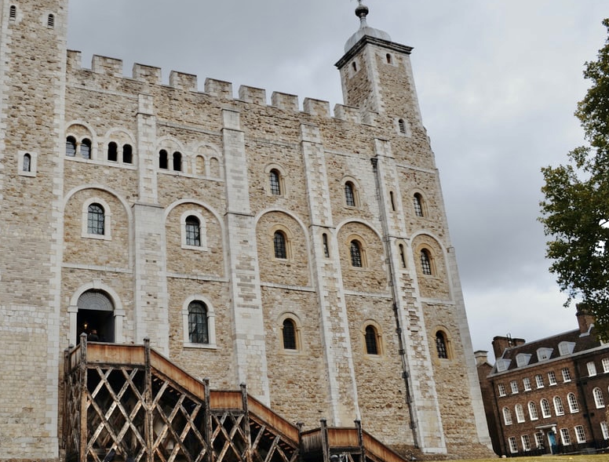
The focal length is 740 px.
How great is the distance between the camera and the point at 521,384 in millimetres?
55755

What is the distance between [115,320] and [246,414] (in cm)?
587

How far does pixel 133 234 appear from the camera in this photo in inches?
1083

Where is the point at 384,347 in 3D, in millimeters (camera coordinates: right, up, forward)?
(3441, -5005, 32025)

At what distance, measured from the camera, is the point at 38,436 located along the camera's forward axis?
22.9 metres

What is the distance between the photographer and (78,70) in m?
28.9

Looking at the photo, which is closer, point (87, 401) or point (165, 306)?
point (87, 401)

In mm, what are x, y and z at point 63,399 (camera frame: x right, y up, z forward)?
(-7712, -5391, 23662)

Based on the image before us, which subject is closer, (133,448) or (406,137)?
(133,448)

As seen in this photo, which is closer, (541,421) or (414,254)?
(414,254)

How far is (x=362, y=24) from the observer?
39685mm

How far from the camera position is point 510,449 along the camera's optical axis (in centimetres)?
5585

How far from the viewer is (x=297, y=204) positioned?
32359mm

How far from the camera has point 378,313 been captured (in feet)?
107

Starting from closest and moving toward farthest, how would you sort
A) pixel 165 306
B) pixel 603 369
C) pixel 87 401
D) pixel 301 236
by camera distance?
pixel 87 401 < pixel 165 306 < pixel 301 236 < pixel 603 369

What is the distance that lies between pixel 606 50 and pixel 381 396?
52.5 ft

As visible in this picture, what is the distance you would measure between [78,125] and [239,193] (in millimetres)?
6974

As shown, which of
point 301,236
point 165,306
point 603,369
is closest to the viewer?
point 165,306

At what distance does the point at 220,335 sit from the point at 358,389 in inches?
252

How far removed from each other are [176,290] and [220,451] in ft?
21.8

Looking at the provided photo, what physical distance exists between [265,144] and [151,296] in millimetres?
9304

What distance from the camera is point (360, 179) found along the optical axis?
34782 millimetres

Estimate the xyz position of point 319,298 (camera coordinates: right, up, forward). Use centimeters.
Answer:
(63, -280, 3091)
